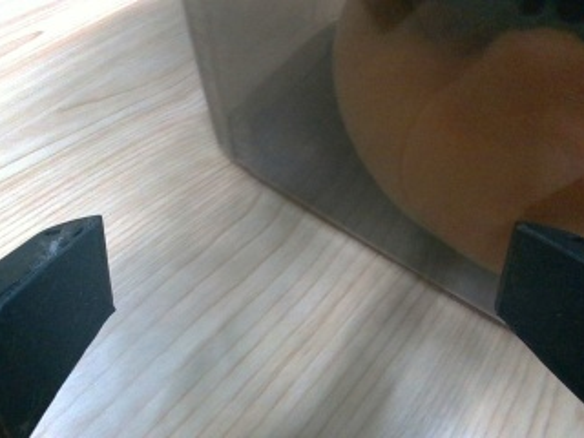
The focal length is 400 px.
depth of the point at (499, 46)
The point at (499, 46) sits about 7.0 cm away.

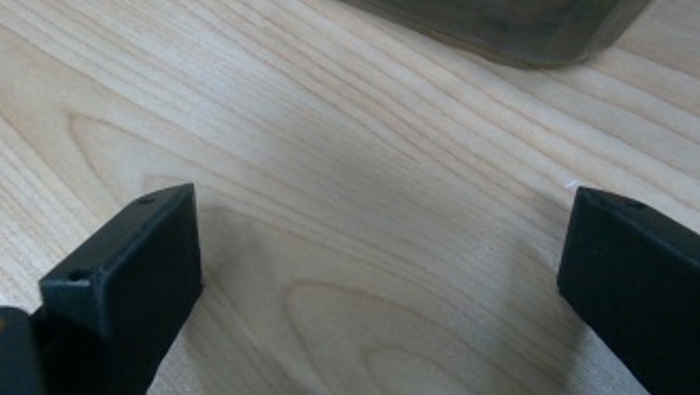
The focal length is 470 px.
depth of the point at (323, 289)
The point at (323, 289) sits about 10.1 cm away.

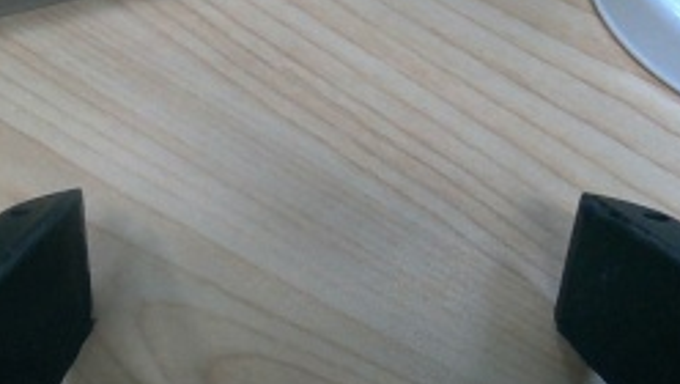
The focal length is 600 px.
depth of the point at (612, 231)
The point at (612, 231) sits about 8.2 cm away.

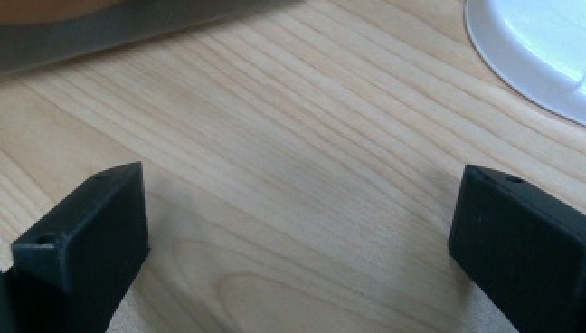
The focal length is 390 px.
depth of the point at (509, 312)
The point at (509, 312) sits about 7.7 cm away.

